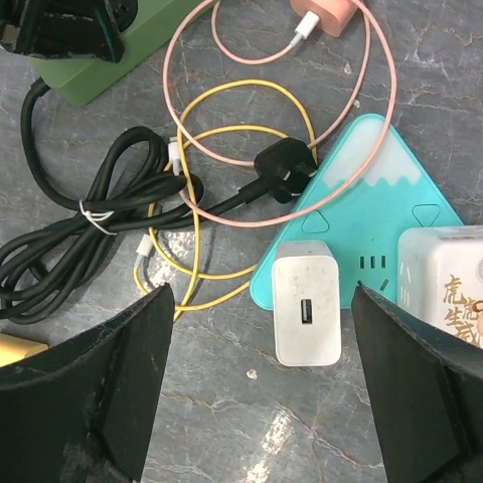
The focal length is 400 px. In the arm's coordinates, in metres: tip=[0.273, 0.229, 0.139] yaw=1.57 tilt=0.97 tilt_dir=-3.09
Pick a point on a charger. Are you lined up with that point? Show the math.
Charger: pixel (306, 316)
Spot straight below the gripper: (269, 294)
Gap right in the image ≈ 0.017 m
Gap up in the image ≈ -0.010 m
Image right, in the arm's axes = (cos(yaw), sin(yaw)) = (cos(1.57), sin(1.57)) = (0.001, 1.000)
Image up, in the arm's axes = (-sin(yaw), cos(yaw)) = (-1.000, 0.001)
Move = gap right * image right + gap up * image up = 0.017 * (0.001, 1.000) + (-0.010) * (-1.000, 0.001) = (0.010, 0.017) m
New position = tip + move = (0.273, 0.229) + (0.010, 0.017) = (0.283, 0.246) m
Distance to move = sqrt(0.010^2 + 0.017^2) = 0.01972 m
Lined up (within 0.02 m)? 0.01972 < 0.02, so yes
